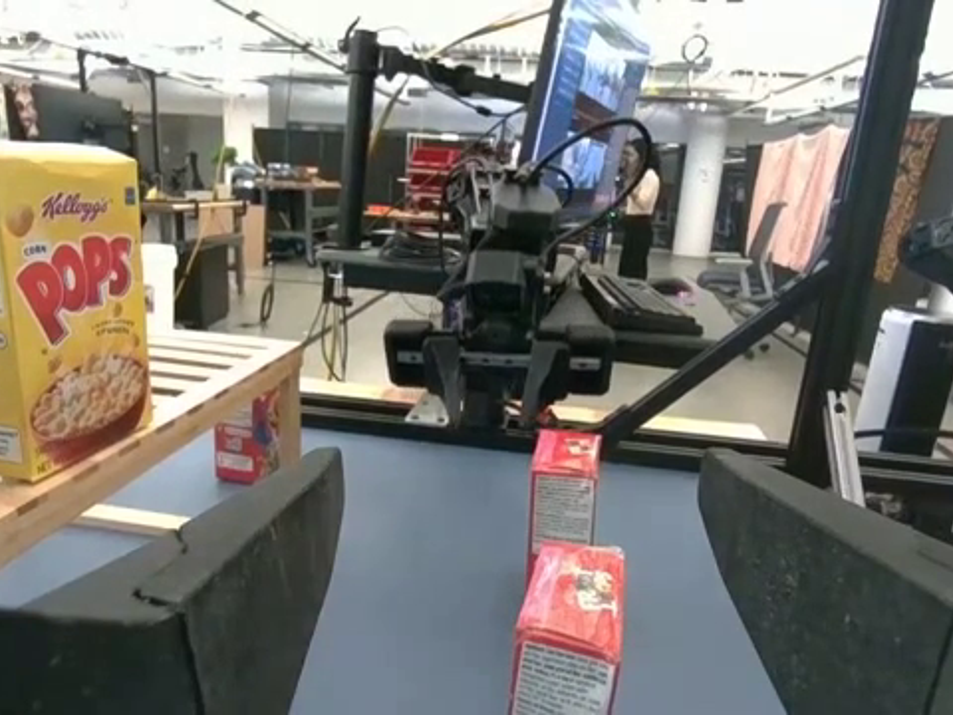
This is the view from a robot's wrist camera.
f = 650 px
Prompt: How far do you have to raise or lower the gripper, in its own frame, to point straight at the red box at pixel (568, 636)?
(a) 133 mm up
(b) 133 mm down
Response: b

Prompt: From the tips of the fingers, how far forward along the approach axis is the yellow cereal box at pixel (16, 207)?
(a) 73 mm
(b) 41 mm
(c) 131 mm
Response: c

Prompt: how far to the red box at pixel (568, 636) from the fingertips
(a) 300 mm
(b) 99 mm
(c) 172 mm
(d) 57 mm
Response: c

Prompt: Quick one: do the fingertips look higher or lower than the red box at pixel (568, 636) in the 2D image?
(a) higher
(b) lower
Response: a

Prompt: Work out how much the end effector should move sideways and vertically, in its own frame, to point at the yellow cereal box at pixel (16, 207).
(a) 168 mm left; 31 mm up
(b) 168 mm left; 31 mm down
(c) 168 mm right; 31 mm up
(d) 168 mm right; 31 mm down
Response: a

